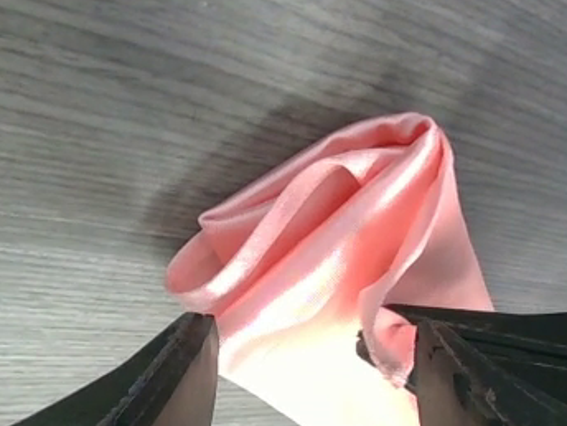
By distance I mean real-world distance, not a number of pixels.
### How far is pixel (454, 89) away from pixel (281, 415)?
13.2 centimetres

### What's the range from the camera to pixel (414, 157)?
15.8 centimetres

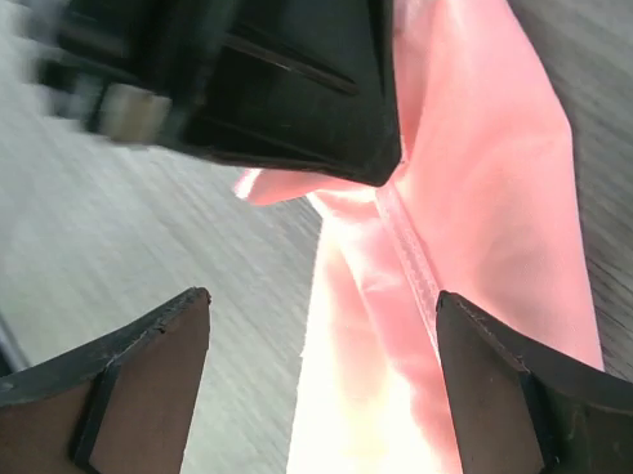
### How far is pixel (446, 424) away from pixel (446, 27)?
12.7 centimetres

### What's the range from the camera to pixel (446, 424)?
16.5 centimetres

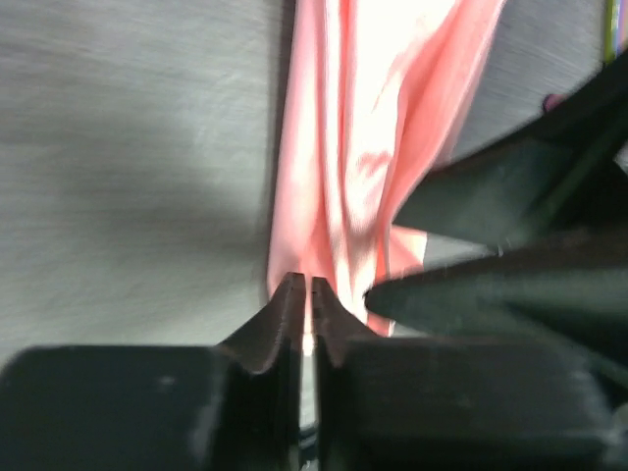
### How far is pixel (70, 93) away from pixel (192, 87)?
3.0 centimetres

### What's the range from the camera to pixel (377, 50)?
12.4 centimetres

